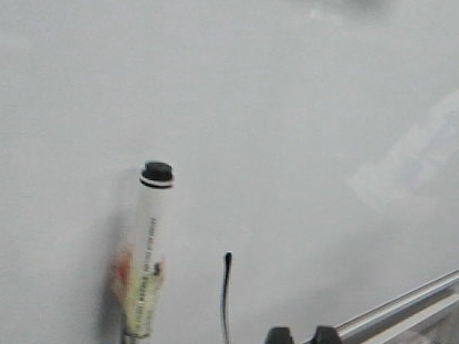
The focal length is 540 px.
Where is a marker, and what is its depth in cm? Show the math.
Location: (145, 277)
Edge pixels: (125, 276), (161, 281)
Size in the image = sqrt((161 - 125)**2 + (281 - 276)**2) = 36 px
True size ~ 1.8 cm
Depth = focal length * true size / size in the image = 540 * 1.8 / 36 = 27.0 cm
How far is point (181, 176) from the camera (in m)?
0.294
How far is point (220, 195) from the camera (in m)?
0.321
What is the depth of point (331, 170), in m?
0.393
